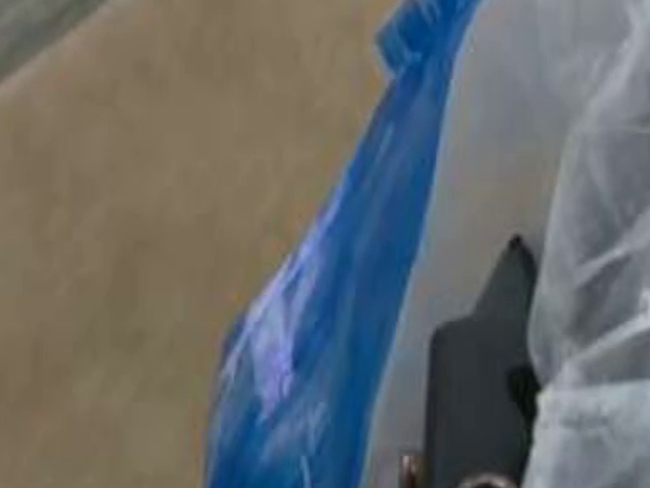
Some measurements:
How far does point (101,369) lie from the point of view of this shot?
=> 536 millimetres
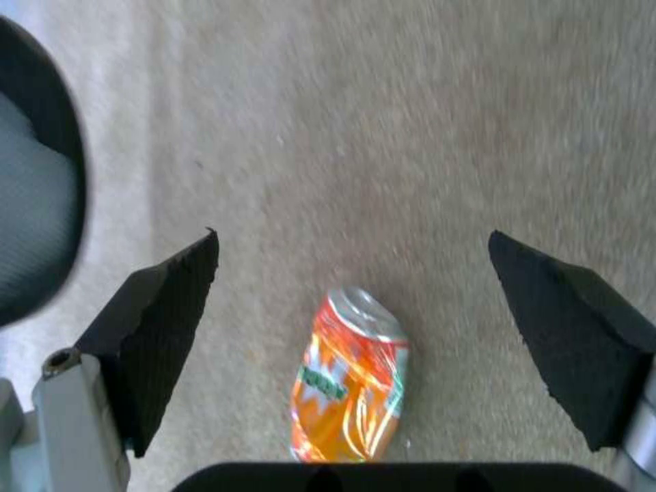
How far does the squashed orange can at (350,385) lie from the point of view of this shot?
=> 206 millimetres
